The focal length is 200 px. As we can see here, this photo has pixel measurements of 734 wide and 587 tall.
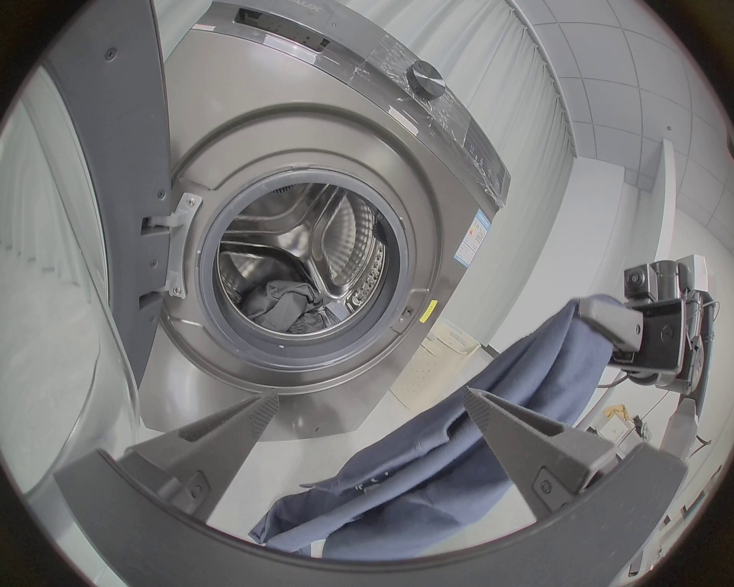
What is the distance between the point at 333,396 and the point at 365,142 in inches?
18.47

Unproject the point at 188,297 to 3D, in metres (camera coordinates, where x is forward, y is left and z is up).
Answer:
(0.204, 0.232, -0.006)

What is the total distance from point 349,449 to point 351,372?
0.326 meters

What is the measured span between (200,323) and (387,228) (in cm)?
30.7

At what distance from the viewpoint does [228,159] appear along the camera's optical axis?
163mm

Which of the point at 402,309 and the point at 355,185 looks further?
the point at 402,309

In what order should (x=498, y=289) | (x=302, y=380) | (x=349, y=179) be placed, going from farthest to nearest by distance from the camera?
(x=498, y=289)
(x=302, y=380)
(x=349, y=179)

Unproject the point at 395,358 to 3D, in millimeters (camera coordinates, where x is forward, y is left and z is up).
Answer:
(437, -65, -149)

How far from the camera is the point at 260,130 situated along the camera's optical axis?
0.161m

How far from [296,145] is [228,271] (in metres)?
0.423

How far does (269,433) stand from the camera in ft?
1.267

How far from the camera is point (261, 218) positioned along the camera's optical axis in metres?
0.438

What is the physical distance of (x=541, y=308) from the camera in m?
1.781

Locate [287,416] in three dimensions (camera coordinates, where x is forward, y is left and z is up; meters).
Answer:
(0.380, 0.177, -0.276)

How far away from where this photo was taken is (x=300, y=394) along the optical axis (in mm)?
361

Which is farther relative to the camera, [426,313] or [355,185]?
[426,313]

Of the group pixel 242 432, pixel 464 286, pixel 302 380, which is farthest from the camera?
pixel 464 286

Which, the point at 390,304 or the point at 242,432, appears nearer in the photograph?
the point at 242,432

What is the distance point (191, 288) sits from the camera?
202mm

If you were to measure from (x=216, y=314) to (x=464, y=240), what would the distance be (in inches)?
17.10

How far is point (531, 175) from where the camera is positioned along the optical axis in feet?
3.846

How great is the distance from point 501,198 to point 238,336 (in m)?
0.540

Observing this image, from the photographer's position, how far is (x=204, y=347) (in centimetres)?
24.3
